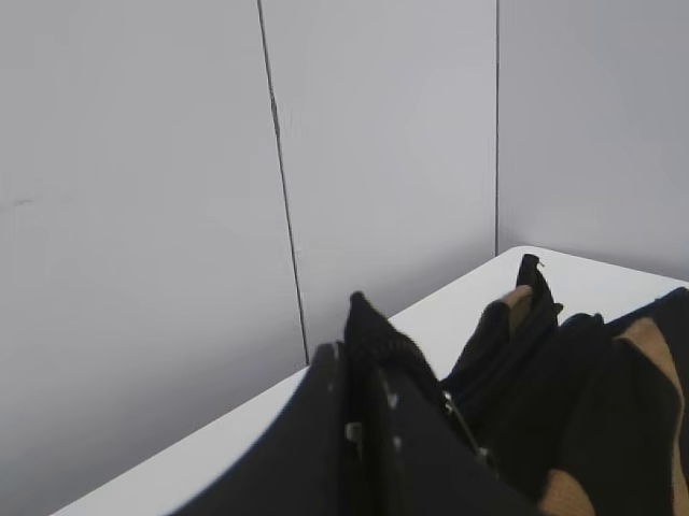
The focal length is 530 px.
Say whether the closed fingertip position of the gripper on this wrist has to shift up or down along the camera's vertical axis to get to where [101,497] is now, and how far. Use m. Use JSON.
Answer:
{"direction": "down", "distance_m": 0.174}

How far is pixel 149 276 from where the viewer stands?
1.753 feet

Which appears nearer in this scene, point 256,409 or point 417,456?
point 417,456

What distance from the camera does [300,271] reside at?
2.189ft

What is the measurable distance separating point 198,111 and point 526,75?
0.526 m

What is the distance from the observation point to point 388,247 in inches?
30.33

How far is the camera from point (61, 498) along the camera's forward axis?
51.4cm

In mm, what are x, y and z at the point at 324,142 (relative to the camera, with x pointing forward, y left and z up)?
(649, 28, 124)

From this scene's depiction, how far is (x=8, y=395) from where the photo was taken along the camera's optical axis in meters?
0.459

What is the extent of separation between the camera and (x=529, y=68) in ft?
2.666

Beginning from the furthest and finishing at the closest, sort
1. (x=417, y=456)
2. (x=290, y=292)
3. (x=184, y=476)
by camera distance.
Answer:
(x=290, y=292) > (x=184, y=476) > (x=417, y=456)

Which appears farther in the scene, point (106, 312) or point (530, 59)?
point (530, 59)

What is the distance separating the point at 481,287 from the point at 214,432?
398mm

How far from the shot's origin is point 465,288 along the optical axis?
723 millimetres

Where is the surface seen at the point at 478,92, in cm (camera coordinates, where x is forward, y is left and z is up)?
(83.3, -20.6, 23.6)

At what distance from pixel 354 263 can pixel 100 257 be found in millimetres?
335

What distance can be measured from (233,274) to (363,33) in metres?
0.335

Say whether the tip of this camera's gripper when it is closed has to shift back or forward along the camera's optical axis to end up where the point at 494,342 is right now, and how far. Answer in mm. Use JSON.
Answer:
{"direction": "forward", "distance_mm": 161}

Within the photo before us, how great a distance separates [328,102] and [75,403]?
1.383 ft

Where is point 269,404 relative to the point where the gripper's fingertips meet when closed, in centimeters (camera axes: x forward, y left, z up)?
(40.8, 8.0, -12.9)

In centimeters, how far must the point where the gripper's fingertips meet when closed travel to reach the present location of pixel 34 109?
43.6

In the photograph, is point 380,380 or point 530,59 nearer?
point 380,380

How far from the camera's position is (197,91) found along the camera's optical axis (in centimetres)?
52.9

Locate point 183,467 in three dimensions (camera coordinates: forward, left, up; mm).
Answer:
(451, 139, -190)

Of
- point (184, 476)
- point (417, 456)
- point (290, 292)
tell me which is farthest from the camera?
point (290, 292)

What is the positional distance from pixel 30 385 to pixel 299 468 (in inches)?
19.51

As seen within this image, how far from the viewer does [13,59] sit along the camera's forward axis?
0.422 metres
